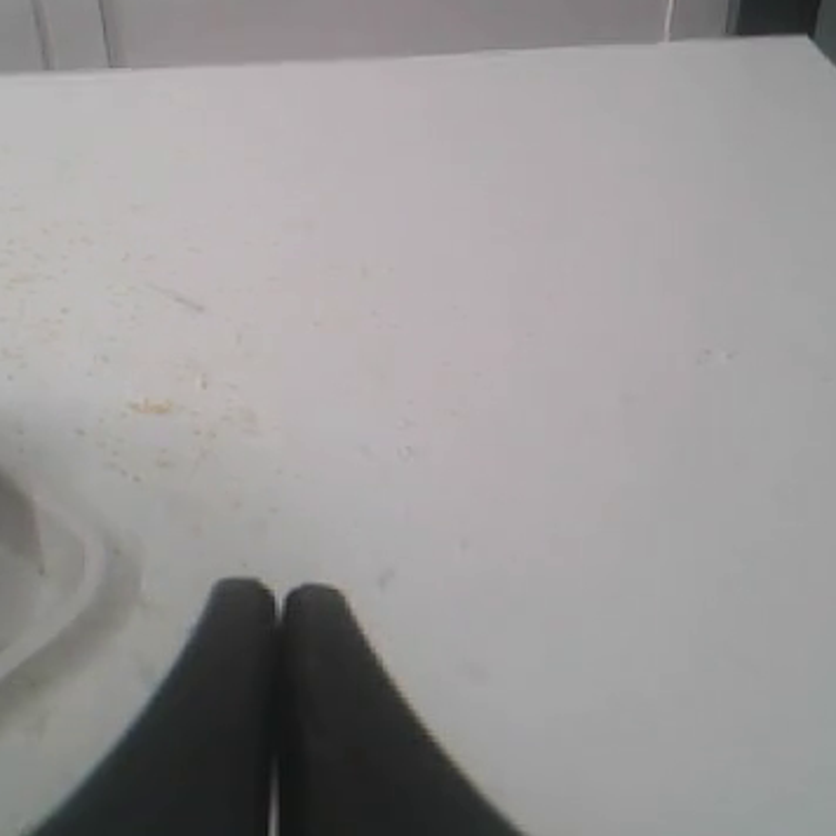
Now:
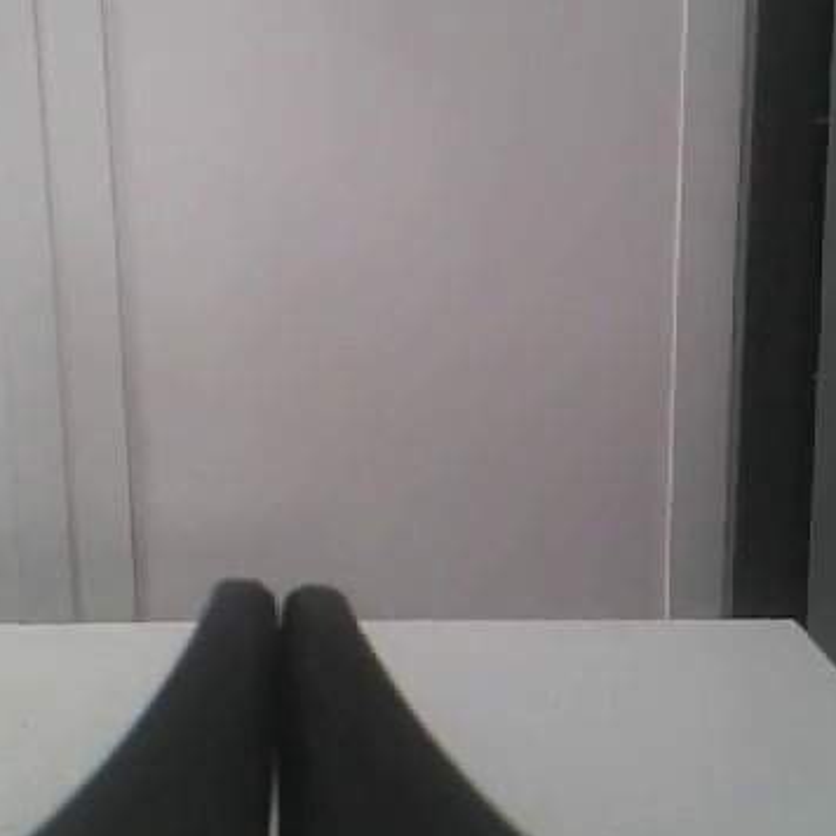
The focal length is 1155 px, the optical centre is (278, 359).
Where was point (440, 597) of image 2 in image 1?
[430, 52]
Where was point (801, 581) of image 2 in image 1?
[814, 15]
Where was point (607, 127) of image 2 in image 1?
out of view
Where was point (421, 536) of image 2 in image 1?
out of view
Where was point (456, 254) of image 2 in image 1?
out of view
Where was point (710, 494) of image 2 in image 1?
out of view
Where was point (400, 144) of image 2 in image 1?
out of view
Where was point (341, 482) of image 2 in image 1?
out of view
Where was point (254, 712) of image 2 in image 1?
on the gripper
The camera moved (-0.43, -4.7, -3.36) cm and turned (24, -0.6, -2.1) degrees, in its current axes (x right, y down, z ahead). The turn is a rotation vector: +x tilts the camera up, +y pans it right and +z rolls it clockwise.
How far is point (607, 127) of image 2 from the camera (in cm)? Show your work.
Match in image 1: out of view, so can't triangulate
Depth by eye ≈ 99.2 cm
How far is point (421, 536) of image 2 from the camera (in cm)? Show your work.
Match in image 1: out of view, so can't triangulate
Depth by eye ≈ 105.2 cm
